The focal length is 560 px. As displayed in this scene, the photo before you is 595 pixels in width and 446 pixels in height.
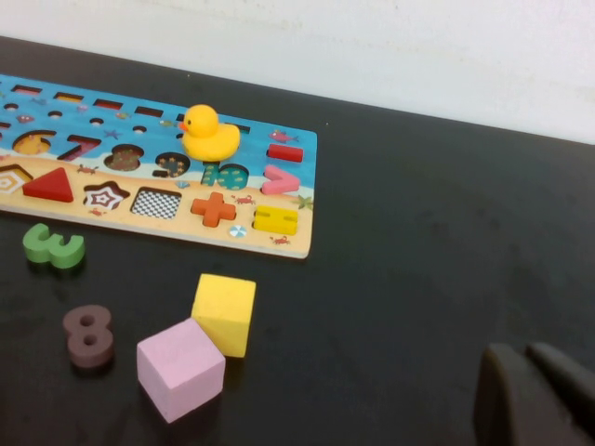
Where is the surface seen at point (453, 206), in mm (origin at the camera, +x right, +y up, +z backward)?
(140, 20, -485)

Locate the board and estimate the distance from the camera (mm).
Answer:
[302,177], 469 mm

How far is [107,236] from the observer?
1.267 feet

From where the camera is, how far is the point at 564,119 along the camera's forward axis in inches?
24.48

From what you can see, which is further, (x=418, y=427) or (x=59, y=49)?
(x=59, y=49)

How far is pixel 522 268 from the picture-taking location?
0.44 metres

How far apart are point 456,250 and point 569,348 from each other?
0.10m

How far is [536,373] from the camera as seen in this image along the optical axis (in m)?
0.10

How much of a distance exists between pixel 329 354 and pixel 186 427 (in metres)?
0.10

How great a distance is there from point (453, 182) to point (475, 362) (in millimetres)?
205

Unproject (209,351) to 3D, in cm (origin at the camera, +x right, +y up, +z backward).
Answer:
(-4.2, -6.4, -29.4)

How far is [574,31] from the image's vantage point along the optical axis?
55.5 centimetres

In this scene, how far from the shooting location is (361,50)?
578mm

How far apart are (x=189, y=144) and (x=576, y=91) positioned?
1.376 feet

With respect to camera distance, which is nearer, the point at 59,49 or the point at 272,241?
the point at 272,241

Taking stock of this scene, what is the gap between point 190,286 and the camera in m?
0.36

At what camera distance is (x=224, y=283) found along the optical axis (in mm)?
325

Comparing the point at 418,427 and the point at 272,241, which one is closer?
the point at 418,427
